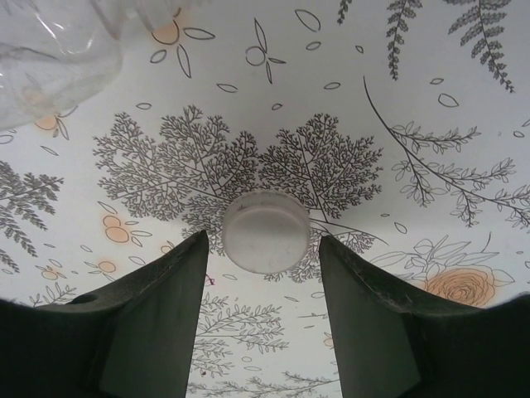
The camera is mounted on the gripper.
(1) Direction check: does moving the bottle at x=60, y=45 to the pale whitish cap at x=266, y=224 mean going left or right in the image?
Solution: right
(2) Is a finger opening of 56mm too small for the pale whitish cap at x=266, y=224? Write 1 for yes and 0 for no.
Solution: 0
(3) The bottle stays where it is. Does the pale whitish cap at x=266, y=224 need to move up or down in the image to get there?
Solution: up
